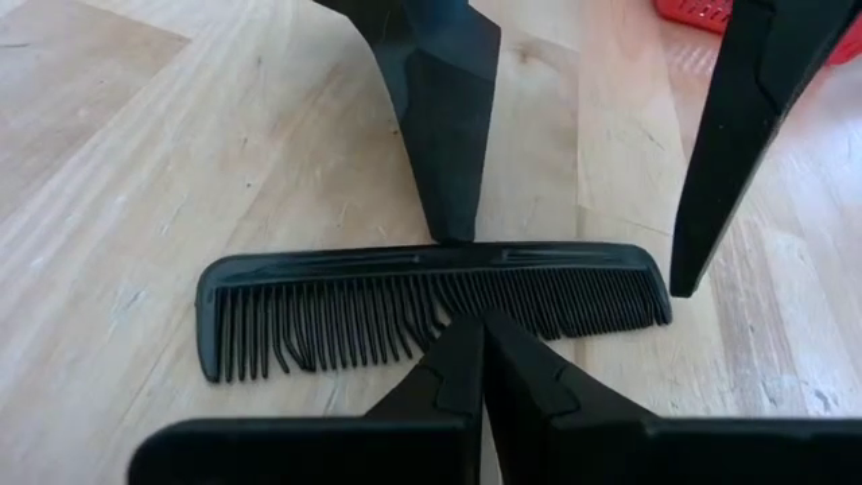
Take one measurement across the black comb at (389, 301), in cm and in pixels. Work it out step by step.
Physical size ≈ 12.4 cm
Endpoints: (196, 323), (658, 271)
Apparent size = √((658 - 196)² + (323 - 271)²) = 465 px
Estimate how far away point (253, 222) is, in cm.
11.2
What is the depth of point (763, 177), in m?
0.174
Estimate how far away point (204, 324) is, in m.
0.096
